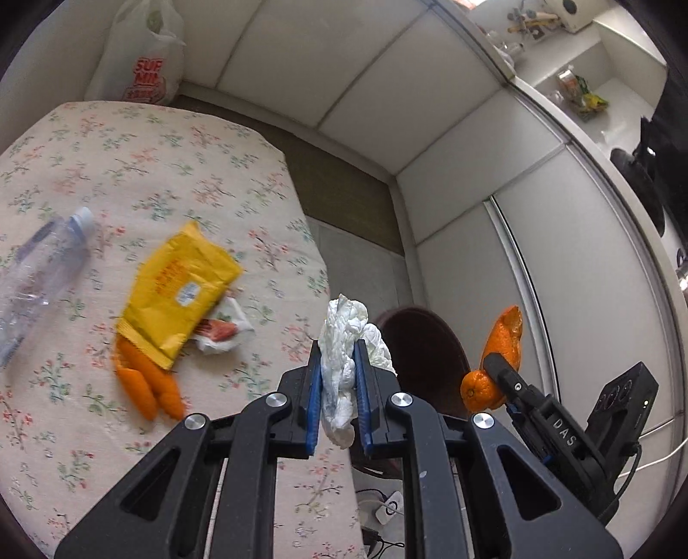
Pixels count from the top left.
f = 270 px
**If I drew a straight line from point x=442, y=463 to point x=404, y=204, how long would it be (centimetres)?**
Approximately 103.4 centimetres.

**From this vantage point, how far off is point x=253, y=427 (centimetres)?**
Approximately 6.0 centimetres.

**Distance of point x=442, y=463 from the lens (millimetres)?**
Approximately 48 millimetres.

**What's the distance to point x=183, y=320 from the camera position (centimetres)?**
Approximately 20.1 centimetres.

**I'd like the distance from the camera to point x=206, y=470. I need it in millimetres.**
Approximately 50 millimetres.

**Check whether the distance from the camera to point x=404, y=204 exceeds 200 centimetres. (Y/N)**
N.

